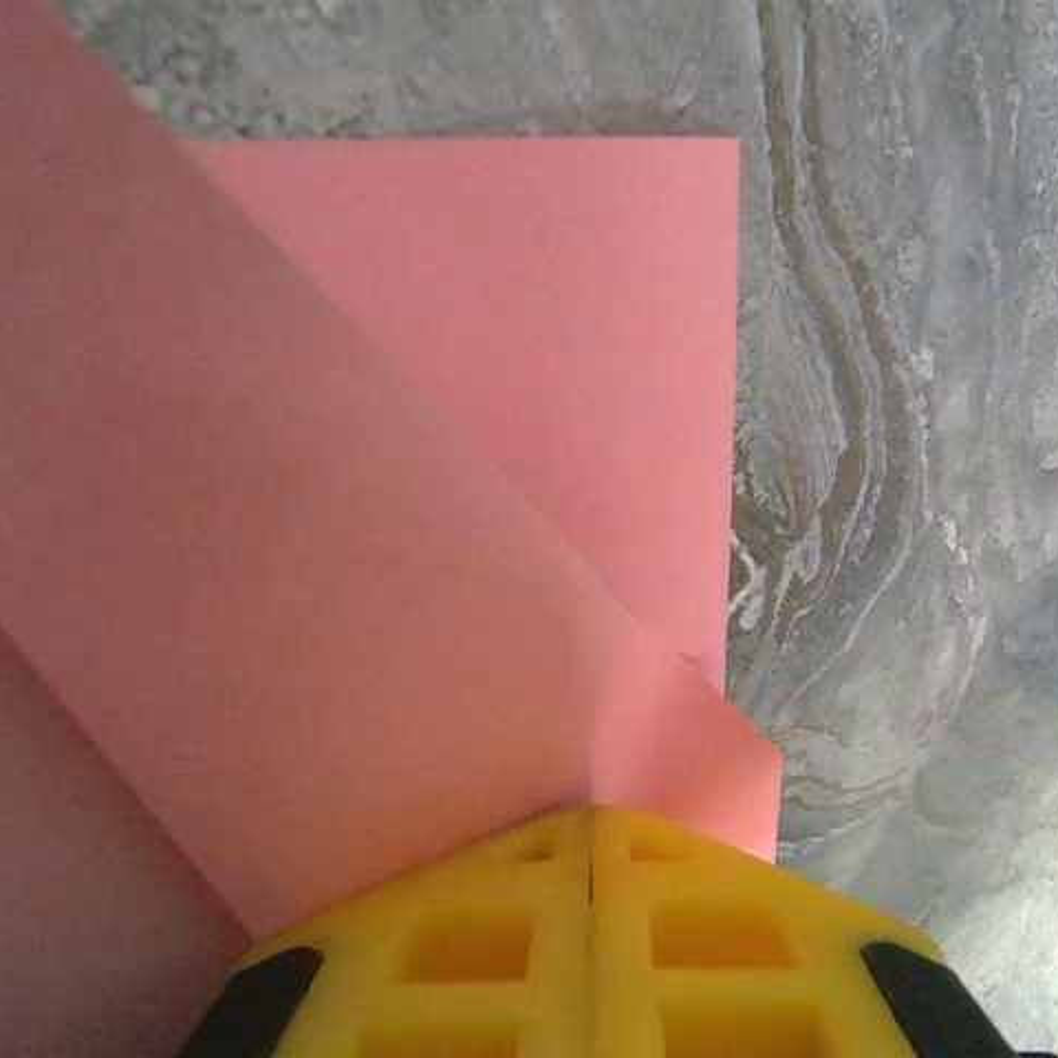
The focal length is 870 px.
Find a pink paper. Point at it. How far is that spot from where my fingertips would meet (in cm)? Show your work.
Where the fingertips would meet: at (582, 855), depth ~ 9.3 cm
Pink paper: at (318, 629), depth ~ 6.3 cm
Ahead = object depth - fingertip depth = 6.3 - 9.3 = -3.0 cm
Right of the fingertips ~ -2.0 cm
Down from the fingertips ~ -2.8 cm
Total distance = sqrt(ahead**2 + right**2 + down**2) = sqrt((-3.0)**2 + (-2.0)**2 + (-2.8)**2) = 4.6 cm
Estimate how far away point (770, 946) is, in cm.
6.9
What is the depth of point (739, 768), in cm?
10.9
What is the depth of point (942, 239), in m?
0.110
